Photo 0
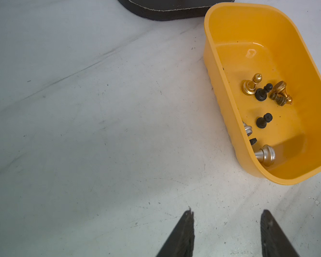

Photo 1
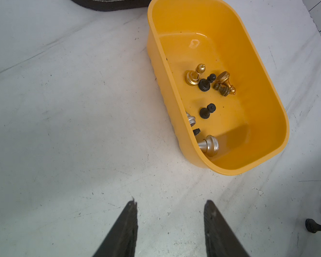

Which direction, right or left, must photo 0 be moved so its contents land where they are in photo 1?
left

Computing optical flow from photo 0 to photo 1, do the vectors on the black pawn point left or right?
left

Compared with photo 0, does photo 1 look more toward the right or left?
right

